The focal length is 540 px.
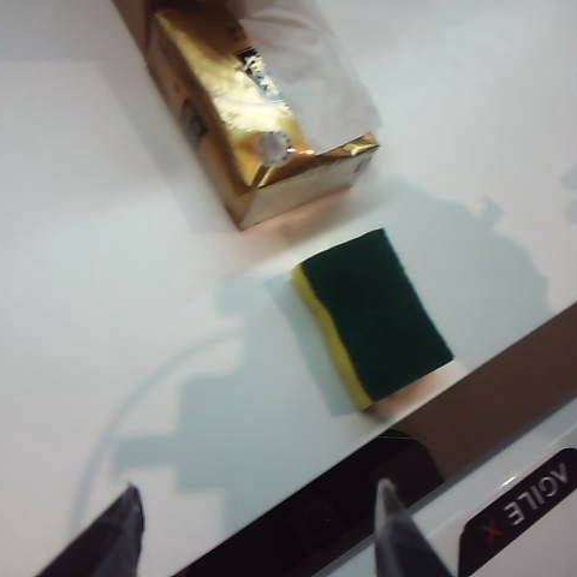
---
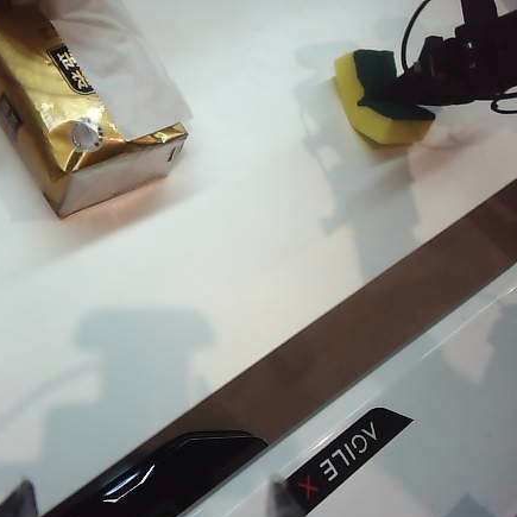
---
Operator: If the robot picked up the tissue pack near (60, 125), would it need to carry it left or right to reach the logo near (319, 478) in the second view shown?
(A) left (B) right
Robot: B
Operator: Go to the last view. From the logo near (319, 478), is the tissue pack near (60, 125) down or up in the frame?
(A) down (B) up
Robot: B
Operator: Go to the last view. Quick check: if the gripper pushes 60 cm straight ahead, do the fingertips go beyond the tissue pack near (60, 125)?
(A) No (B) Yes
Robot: B
